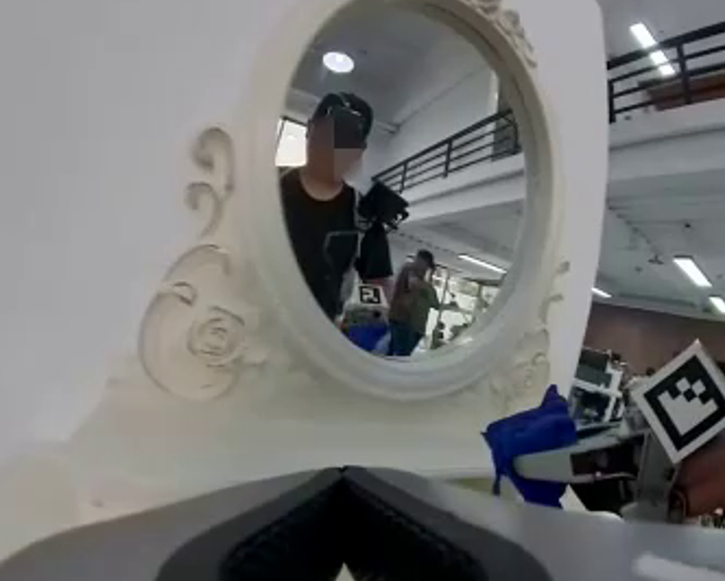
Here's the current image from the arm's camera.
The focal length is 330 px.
Of the spot at pixel (634,440) and the spot at pixel (627,357), the one sitting further away is the spot at pixel (627,357).
The spot at pixel (276,376) sits 38.2 centimetres from the camera.
Looking through the camera, the spot at pixel (595,464) is about 21.9 centimetres away.
Seen from the camera, the spot at pixel (46,160) lies at a depth of 28.2 centimetres.
The spot at pixel (564,169) appears at a camera distance of 57.5 centimetres.
From the lens, the spot at pixel (138,223) is about 33.7 centimetres away.
The estimated distance from the spot at pixel (627,357) to the spot at pixel (138,223) is 599.1 centimetres.
